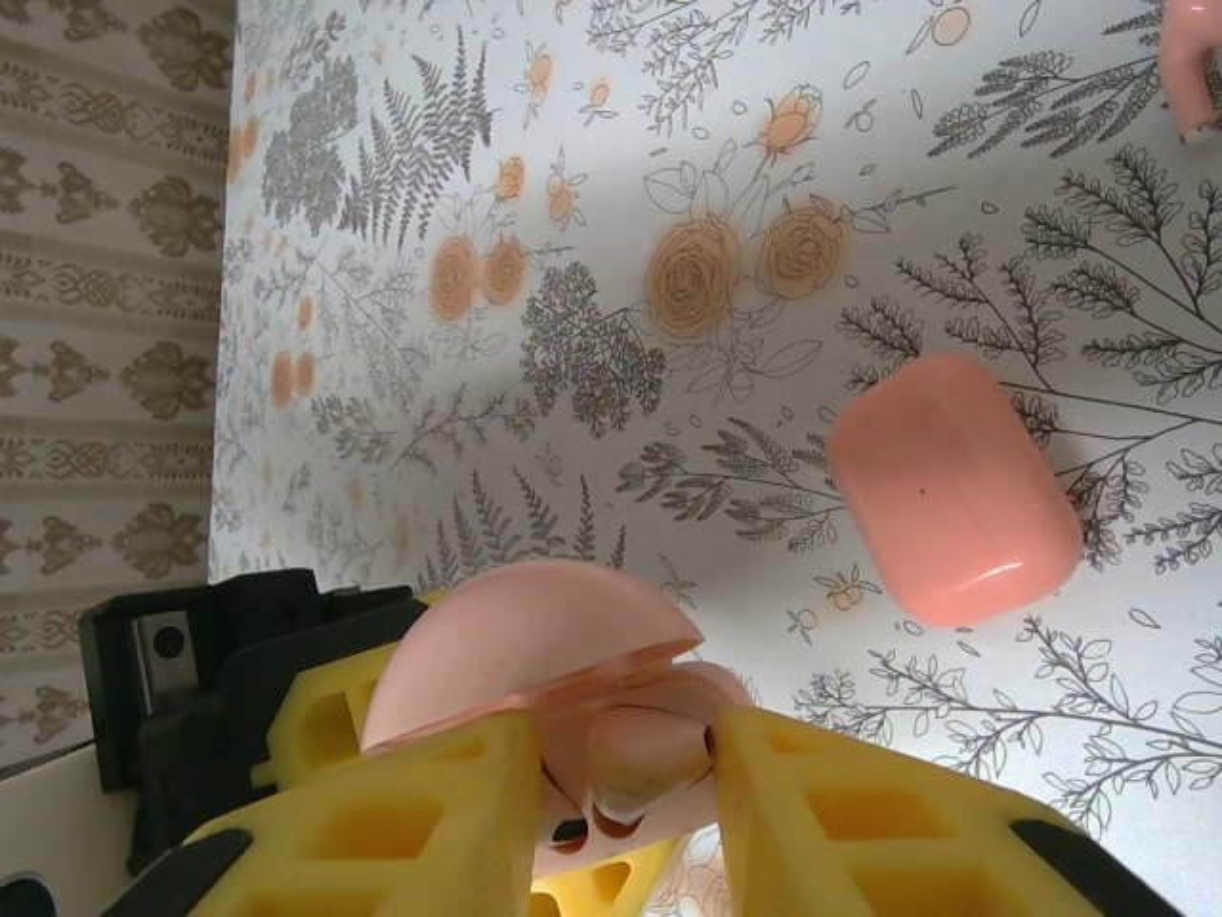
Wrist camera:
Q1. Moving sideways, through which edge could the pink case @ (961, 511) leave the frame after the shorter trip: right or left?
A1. Right

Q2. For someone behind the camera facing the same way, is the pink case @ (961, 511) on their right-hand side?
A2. Yes

